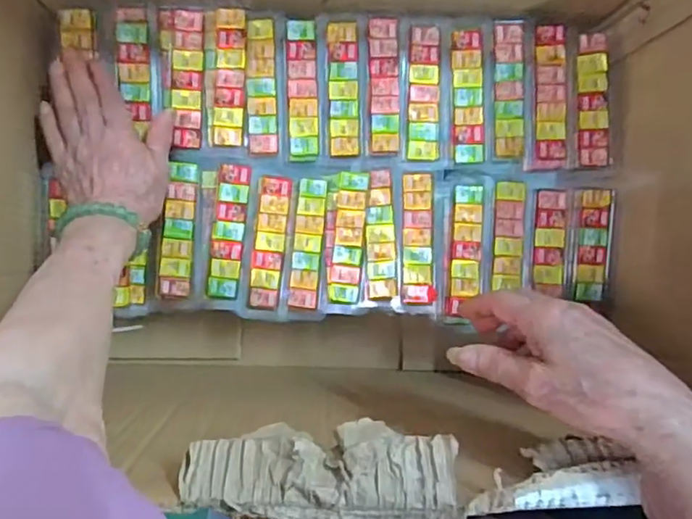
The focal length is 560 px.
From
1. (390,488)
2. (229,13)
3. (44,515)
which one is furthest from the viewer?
(229,13)

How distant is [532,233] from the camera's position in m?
0.519

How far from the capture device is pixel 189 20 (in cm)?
48.9

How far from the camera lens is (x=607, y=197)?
1.675 ft

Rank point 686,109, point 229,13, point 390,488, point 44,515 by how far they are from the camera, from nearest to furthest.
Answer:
1. point 44,515
2. point 390,488
3. point 686,109
4. point 229,13

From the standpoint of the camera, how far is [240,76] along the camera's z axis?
0.500 meters

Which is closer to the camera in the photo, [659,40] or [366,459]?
[366,459]

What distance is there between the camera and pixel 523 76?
513 mm

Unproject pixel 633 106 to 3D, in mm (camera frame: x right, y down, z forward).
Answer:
(252, -135, 498)

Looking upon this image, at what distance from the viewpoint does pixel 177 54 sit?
0.492m

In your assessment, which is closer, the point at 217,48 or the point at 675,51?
the point at 675,51

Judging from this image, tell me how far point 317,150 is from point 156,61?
0.539 feet

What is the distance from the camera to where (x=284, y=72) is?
1.674ft

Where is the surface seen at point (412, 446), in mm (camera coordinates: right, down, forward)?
(37, 103, 310)

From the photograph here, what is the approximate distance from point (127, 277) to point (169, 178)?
96 millimetres

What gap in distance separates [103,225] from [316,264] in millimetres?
185

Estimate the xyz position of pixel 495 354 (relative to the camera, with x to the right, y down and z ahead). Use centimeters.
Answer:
(9.1, 5.8, 34.5)

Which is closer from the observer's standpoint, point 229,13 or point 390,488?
point 390,488

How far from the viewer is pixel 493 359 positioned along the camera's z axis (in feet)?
1.133

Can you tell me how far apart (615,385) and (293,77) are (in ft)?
1.218

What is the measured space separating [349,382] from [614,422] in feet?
0.953

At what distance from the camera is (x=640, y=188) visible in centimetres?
48.5

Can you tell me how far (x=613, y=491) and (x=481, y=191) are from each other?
284 mm
